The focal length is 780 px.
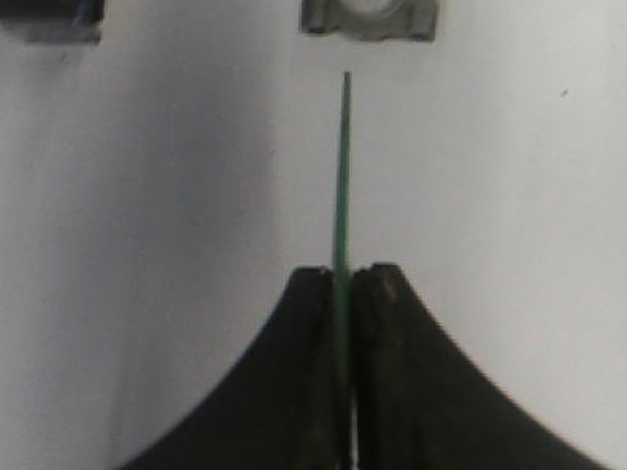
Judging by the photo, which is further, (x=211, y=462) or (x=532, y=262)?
(x=532, y=262)

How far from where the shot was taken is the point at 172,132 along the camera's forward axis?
30.9 centimetres

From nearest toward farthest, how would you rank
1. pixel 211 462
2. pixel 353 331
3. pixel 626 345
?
pixel 211 462 → pixel 353 331 → pixel 626 345

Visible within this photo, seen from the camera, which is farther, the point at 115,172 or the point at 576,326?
the point at 115,172

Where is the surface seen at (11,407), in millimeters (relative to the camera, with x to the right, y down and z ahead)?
(-112, 63, 306)

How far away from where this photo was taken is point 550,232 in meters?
0.286

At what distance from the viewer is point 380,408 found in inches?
3.64

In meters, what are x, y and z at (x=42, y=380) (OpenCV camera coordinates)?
(-0.101, 0.053, 0.305)

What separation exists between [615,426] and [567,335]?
3.3 cm

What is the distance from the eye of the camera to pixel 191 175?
12.06 inches

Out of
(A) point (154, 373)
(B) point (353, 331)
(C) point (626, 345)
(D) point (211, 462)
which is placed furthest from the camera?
(A) point (154, 373)

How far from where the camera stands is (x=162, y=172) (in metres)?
0.308

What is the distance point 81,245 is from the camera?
1.014 feet

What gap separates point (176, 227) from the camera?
0.305m

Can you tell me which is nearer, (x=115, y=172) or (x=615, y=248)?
(x=615, y=248)

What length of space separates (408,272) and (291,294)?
0.177 meters

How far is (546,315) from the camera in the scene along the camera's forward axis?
0.929 ft

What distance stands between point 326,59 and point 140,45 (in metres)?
0.077

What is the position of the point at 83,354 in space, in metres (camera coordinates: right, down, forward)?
(-0.086, 0.044, 0.304)

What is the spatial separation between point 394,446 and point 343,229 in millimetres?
209

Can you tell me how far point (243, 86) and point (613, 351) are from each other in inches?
6.67

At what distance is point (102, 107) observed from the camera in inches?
12.36

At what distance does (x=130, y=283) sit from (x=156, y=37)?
99 mm
